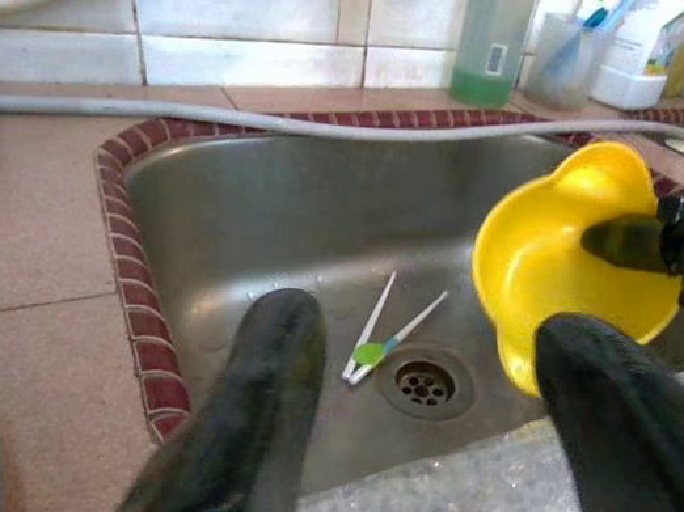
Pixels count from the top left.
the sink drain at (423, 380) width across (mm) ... 78
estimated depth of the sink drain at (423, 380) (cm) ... 44
